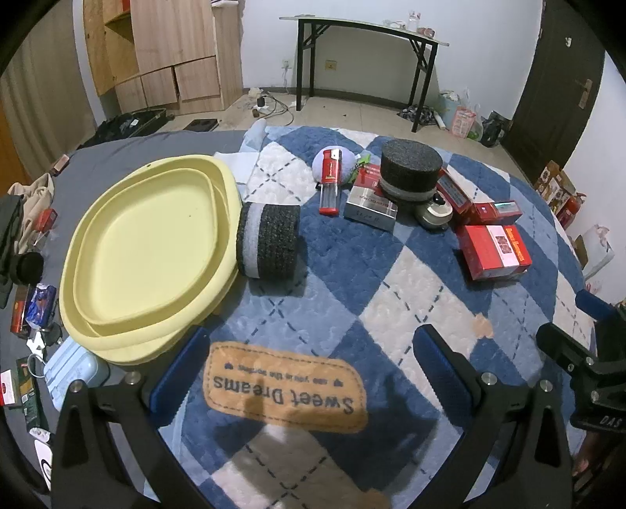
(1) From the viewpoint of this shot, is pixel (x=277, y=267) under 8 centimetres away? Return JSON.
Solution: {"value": false}
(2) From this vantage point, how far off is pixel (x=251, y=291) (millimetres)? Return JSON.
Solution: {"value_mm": 229}
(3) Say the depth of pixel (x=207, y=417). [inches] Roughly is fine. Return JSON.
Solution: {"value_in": 6}
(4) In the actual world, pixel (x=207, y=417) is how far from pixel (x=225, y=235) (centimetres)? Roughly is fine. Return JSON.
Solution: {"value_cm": 17}
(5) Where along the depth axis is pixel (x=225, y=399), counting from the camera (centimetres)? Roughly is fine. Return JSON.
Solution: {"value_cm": 17}
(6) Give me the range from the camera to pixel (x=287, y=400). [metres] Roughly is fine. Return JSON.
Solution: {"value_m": 0.18}
